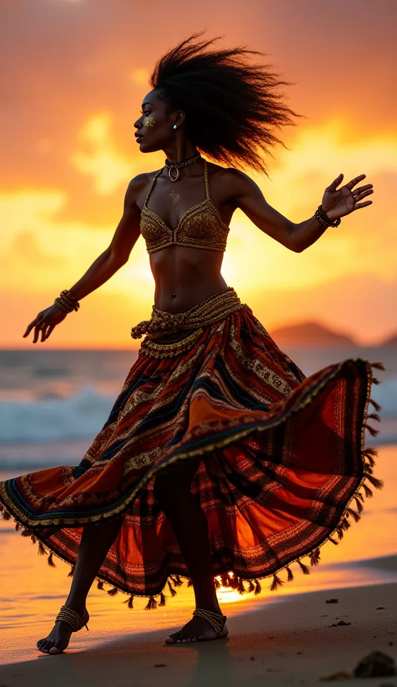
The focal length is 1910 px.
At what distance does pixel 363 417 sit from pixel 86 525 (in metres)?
1.18

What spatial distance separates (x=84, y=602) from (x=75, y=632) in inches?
28.8

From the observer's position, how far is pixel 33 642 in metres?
7.97

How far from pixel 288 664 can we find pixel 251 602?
124 inches

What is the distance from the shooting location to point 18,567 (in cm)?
1117

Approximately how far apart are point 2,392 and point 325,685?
168ft

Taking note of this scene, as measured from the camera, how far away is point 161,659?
704 cm

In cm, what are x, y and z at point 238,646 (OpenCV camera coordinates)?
(15, 117, 738)

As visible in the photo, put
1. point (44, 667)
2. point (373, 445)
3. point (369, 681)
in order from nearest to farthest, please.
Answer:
1. point (369, 681)
2. point (44, 667)
3. point (373, 445)

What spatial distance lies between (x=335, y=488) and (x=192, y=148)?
5.93 feet

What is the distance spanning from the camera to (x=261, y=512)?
8.49 metres

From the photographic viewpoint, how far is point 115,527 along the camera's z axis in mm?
7901

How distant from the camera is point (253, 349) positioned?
8219 mm

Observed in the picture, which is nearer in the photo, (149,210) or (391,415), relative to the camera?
(149,210)

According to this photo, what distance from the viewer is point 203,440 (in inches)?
271

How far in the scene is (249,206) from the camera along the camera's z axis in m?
8.46

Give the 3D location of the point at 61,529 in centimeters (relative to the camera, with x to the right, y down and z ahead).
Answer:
(-61, 82, 845)

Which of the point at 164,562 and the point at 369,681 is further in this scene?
the point at 164,562

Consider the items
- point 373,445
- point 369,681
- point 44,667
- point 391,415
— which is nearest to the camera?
point 369,681

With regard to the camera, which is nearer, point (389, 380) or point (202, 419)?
point (202, 419)

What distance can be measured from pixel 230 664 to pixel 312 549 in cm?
148

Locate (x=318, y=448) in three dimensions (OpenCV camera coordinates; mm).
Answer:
(499, 435, 7930)

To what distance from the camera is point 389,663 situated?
5881mm
